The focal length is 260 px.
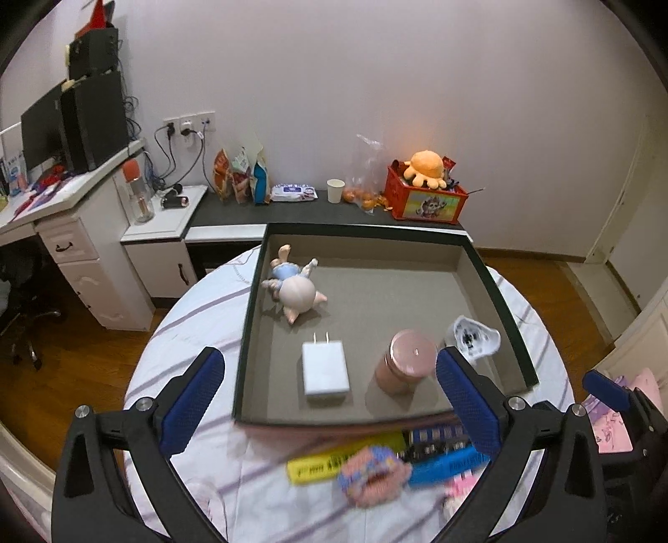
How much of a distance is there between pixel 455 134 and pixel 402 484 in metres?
1.294

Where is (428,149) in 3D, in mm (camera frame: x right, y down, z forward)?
(470, -585, 1037)

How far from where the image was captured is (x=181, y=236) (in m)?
0.834

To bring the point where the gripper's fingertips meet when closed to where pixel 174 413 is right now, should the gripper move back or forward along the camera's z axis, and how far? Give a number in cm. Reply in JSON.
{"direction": "back", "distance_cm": 6.9}

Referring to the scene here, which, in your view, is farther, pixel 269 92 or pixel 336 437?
pixel 269 92

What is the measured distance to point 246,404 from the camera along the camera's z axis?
0.197m

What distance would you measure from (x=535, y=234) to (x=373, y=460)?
2090 mm

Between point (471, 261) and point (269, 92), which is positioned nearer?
point (471, 261)

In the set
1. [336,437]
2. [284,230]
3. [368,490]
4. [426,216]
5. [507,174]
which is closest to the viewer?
[368,490]

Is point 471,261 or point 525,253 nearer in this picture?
point 471,261

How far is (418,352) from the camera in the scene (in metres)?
0.205

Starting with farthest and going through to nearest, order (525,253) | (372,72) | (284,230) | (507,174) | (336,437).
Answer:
(525,253) > (507,174) > (372,72) > (284,230) > (336,437)

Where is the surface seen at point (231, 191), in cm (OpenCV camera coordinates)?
(-41.8, -36.2, 101.5)

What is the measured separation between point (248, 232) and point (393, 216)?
0.597m

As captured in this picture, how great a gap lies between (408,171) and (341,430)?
1035 mm

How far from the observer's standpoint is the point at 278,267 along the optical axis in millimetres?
293

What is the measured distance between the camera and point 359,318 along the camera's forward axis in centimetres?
29.3

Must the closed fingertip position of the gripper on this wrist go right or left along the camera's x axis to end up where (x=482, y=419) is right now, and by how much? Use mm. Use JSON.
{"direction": "right", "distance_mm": 51}

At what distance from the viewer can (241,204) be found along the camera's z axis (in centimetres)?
102.3

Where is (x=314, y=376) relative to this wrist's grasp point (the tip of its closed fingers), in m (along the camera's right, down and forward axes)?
(-0.012, 0.055, 0.085)

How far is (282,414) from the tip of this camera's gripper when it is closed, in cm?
12.8

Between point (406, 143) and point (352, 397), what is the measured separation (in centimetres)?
111.3

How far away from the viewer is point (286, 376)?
235mm

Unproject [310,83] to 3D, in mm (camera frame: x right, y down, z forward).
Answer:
(-69, -754, 811)

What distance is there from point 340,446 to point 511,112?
1.511 metres

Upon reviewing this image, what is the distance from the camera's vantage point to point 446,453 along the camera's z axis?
17.6cm

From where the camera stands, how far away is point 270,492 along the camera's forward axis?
154 millimetres
